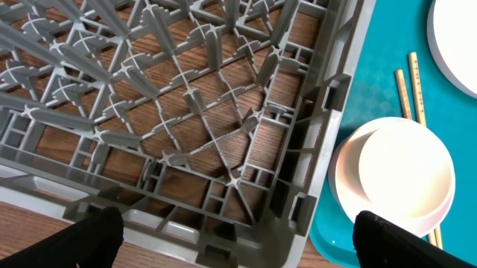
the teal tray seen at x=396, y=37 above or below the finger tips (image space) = above
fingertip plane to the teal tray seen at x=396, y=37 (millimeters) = 244
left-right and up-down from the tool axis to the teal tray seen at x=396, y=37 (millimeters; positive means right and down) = 192, -50
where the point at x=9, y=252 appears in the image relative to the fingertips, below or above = below
